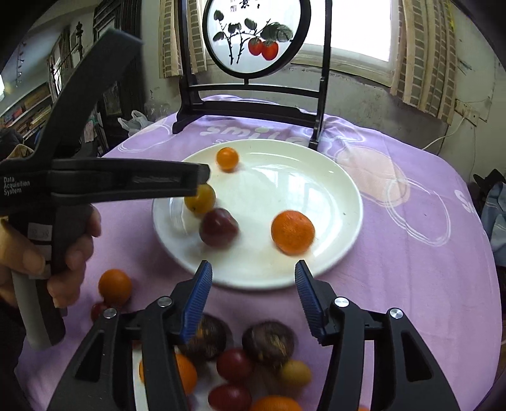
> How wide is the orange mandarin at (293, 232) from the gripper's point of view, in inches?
1.8 inches.
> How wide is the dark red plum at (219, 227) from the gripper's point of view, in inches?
1.5 inches.
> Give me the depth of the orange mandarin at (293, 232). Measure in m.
0.174 meters.
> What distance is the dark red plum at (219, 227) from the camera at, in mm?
182 millimeters.
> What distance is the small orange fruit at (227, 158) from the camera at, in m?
0.273 meters.
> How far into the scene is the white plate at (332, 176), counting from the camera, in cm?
25.8 centimeters.
